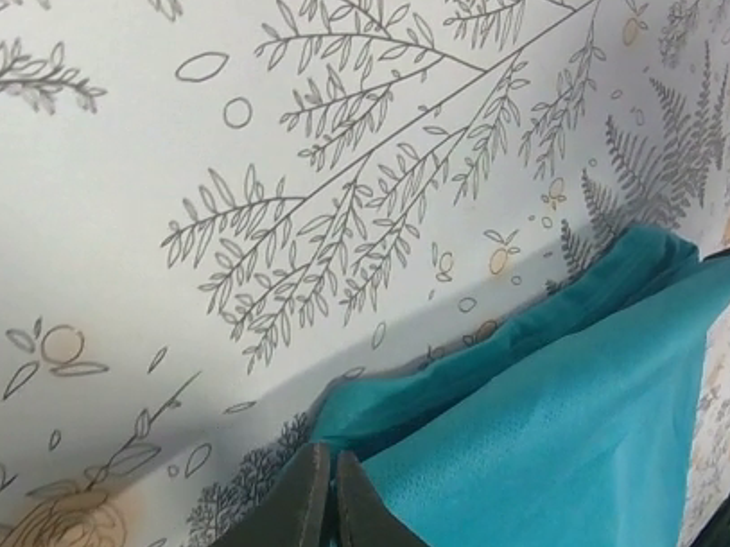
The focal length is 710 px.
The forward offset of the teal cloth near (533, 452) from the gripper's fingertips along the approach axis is 2.9 centimeters.
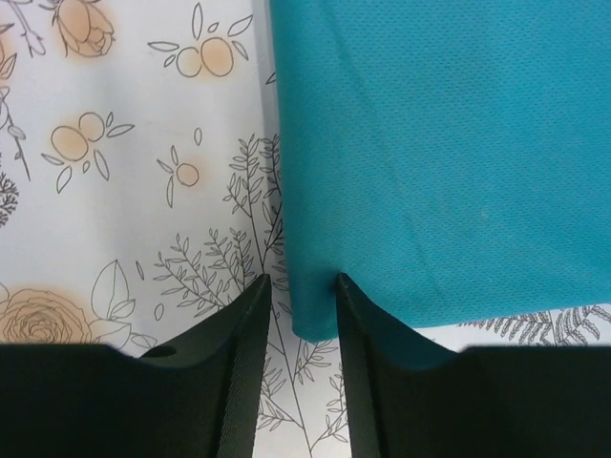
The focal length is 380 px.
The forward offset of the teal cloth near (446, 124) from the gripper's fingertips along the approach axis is 3.6 centimeters.
